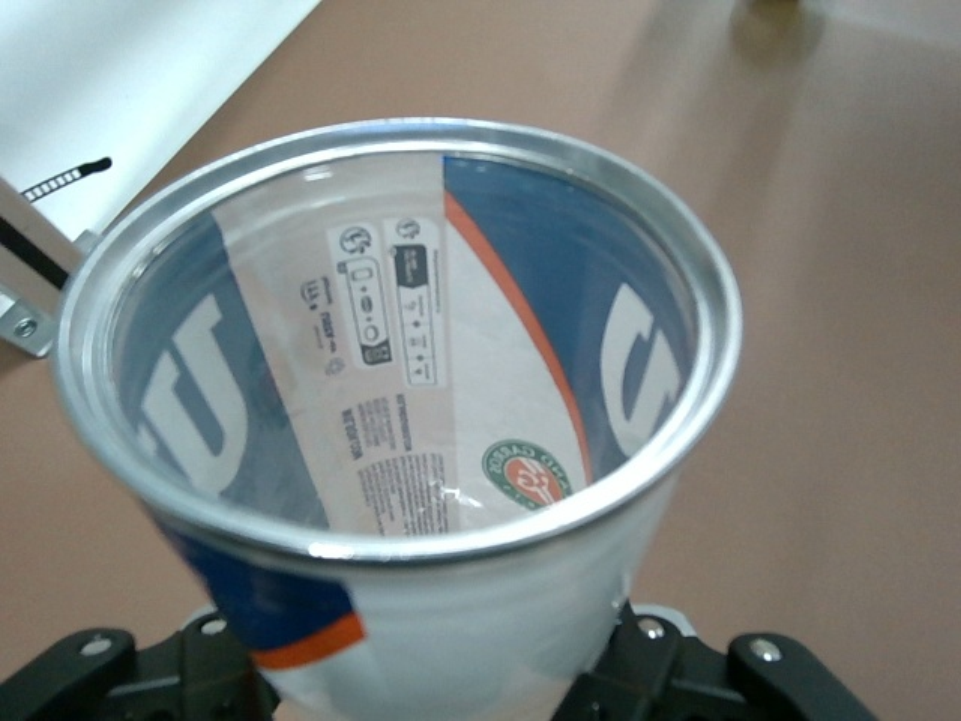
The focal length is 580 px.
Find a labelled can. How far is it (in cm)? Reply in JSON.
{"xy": [401, 368], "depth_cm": 15.6}
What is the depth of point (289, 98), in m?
0.401
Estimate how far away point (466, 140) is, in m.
0.128
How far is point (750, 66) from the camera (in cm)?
40.5
